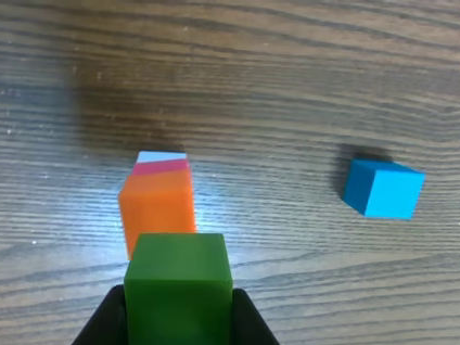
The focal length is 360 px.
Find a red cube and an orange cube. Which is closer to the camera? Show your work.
Red cube: pixel (162, 168), depth ~ 15.1 cm
Orange cube: pixel (158, 208), depth ~ 12.4 cm
Compare the depths: 12.4 < 15.1
Answer: orange cube
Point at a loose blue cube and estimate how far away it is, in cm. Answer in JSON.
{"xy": [383, 187], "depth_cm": 18.0}
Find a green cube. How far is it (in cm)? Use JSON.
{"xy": [177, 293], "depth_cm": 8.3}
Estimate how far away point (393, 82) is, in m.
0.19
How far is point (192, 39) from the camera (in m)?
0.18
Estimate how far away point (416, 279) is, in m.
0.23
